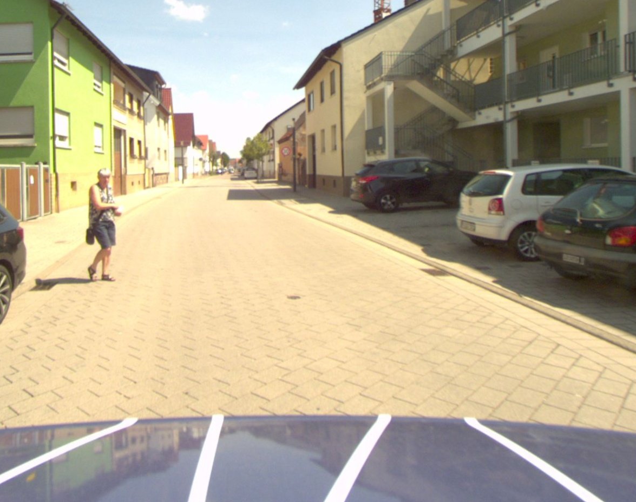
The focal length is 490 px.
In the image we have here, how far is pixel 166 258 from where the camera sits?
9009 millimetres

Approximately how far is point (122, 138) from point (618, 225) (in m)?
26.2

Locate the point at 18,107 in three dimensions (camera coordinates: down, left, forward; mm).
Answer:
(-4710, 10099, 14551)

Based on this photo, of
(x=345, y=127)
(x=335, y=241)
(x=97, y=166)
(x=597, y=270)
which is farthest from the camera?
(x=345, y=127)

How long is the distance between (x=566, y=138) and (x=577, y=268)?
15.2 m

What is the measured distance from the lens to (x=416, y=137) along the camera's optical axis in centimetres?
2180

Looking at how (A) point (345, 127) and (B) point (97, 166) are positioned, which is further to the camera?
(A) point (345, 127)

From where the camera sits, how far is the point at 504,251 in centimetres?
833

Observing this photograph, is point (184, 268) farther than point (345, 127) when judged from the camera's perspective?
No

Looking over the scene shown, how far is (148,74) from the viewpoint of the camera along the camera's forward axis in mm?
39109

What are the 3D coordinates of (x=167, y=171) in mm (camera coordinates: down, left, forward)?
(-7547, 14561, 45259)

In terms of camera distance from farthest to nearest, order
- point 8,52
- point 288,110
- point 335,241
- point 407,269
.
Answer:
1. point 288,110
2. point 8,52
3. point 335,241
4. point 407,269

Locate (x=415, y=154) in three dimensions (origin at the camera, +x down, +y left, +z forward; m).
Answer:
(-3.91, -3.73, 20.56)

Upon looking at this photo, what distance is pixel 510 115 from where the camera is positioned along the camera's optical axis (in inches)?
730

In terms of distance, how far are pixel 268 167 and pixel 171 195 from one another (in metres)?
43.2

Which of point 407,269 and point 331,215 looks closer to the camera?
point 407,269

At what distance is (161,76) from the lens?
40960 mm

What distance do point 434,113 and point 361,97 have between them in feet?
11.4

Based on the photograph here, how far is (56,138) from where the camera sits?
15.6 meters

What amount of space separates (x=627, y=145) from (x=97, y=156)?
19.0 metres

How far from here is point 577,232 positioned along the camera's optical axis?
6590 mm

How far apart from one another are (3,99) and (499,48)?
62.3ft

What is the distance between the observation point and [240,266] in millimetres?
8699
